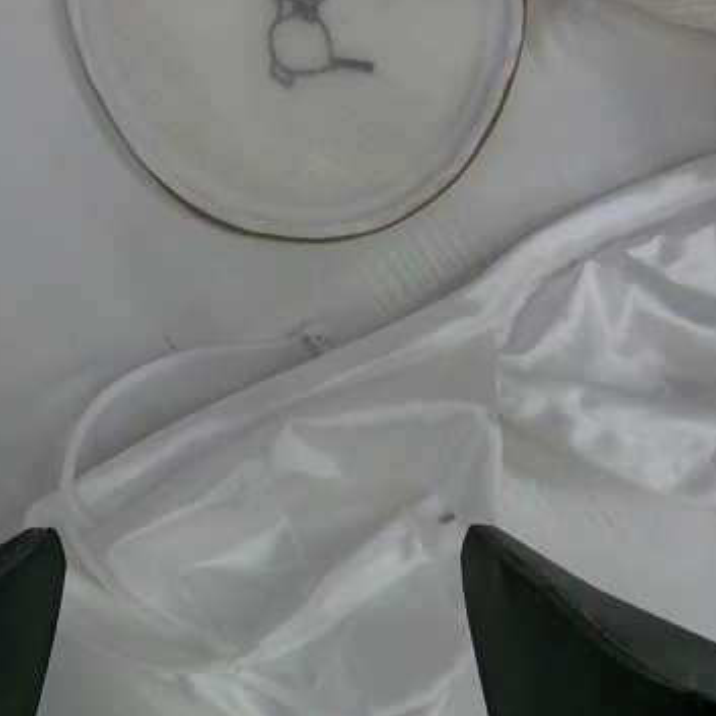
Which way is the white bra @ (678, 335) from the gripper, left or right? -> Right, no doubt.
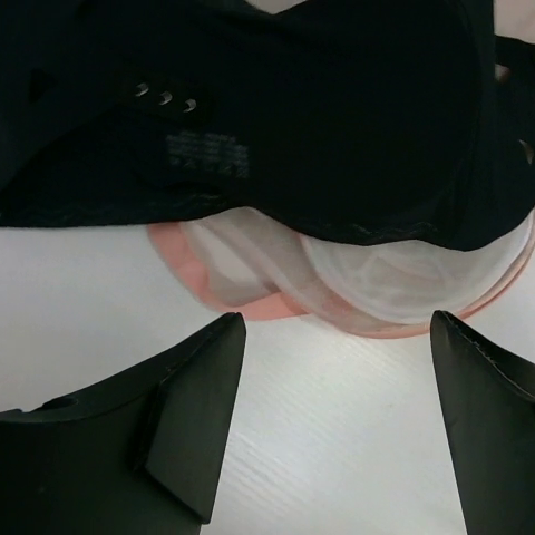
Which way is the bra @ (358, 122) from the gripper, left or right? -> Right, no doubt.
